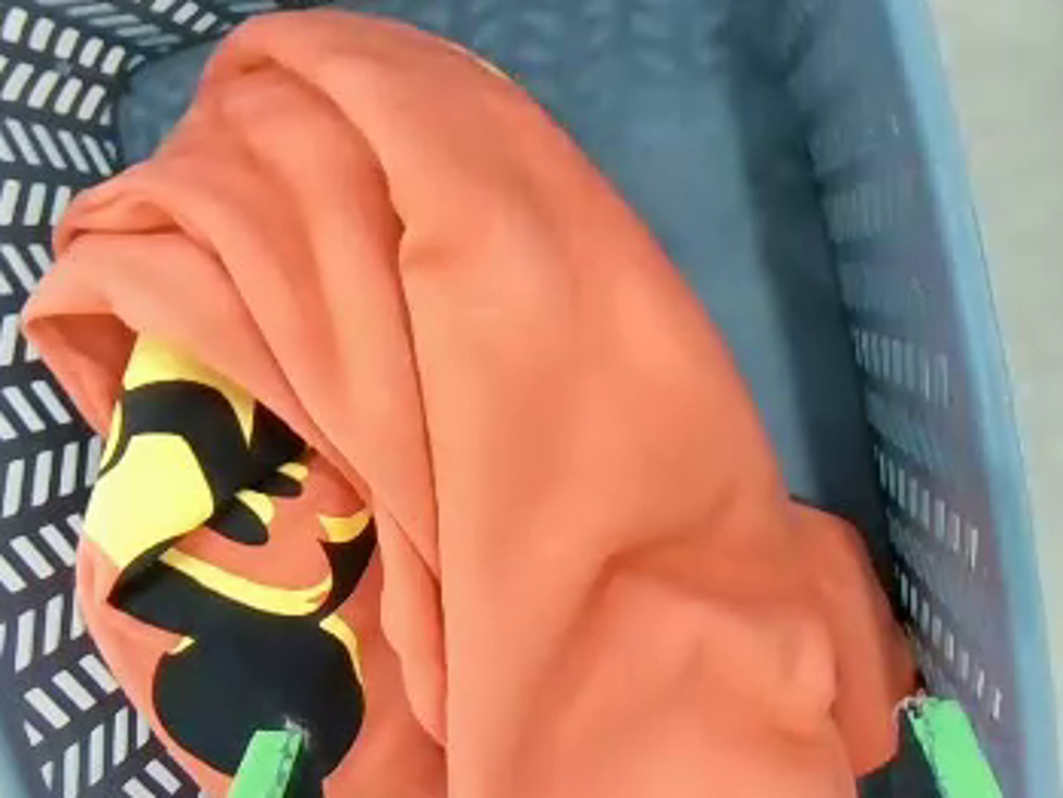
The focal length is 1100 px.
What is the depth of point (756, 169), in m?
0.304
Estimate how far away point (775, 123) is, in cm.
30.1
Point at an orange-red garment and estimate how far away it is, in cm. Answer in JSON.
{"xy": [507, 510], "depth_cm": 22.5}
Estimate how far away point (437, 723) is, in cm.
22.8
